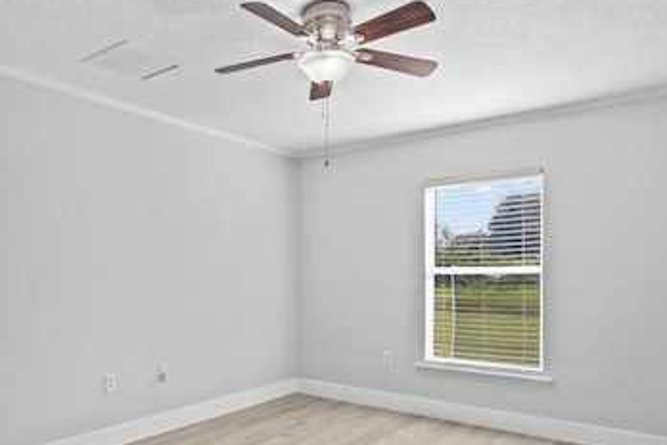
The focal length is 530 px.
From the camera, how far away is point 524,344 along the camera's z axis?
442 cm

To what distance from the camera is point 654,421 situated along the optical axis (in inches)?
151

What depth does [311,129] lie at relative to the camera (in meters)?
4.74

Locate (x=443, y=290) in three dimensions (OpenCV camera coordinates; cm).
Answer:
(96, 63, 490)

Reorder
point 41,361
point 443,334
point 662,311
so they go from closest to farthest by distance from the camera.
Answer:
point 41,361 < point 662,311 < point 443,334

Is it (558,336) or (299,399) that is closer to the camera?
(558,336)

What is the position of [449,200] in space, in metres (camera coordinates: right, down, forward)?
(0.99, -0.17, 4.90)

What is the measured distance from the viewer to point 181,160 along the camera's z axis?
441 cm

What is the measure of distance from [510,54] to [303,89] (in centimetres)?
129

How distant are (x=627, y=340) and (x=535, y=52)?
2.14 m

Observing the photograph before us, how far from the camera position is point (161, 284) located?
4.14m

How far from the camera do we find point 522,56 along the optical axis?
333 centimetres

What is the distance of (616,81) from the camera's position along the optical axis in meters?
3.80

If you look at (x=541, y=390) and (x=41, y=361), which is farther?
(x=541, y=390)

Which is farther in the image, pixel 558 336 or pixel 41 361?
pixel 558 336

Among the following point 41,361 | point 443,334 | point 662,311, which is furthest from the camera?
point 443,334

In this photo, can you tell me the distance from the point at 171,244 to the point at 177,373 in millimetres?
1062

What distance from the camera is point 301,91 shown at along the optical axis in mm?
3778

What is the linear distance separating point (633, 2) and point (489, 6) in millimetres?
644

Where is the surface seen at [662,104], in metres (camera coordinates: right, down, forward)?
(2.20, -0.77, 4.01)

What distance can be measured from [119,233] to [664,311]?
3.88 m

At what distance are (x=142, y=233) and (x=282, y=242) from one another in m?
1.76

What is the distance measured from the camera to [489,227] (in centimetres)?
470
